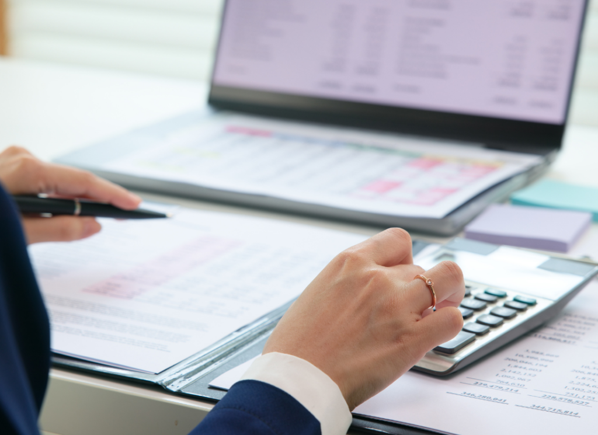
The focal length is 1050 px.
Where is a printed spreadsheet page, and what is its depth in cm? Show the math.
Position in the image: (323, 163)
Edge pixels: (104, 163), (535, 163)
Size in the image = 535 - 104 = 431 px
Actual size ~ 28.2 cm
Depth = focal length * actual size / size in the image = 1050 * 28.2 / 431 = 68.7 cm
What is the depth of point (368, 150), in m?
0.72
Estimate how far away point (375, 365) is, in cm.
43.7
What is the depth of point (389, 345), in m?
0.44
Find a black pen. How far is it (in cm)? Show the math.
Position in the image: (80, 208)
Edge pixels: (15, 201), (168, 216)
Size in the image = sqrt((168 - 15)**2 + (216 - 201)**2) = 154 px
Actual size ~ 8.5 cm
Depth = focal length * actual size / size in the image = 1050 * 8.5 / 154 = 58.0 cm
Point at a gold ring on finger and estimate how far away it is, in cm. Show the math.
Position in the image: (429, 286)
Edge pixels: (422, 275), (435, 306)
Size in the image = sqrt((435 - 422)**2 + (306 - 275)**2) = 34 px
Actual size ~ 1.5 cm
Depth = focal length * actual size / size in the image = 1050 * 1.5 / 34 = 46.3 cm
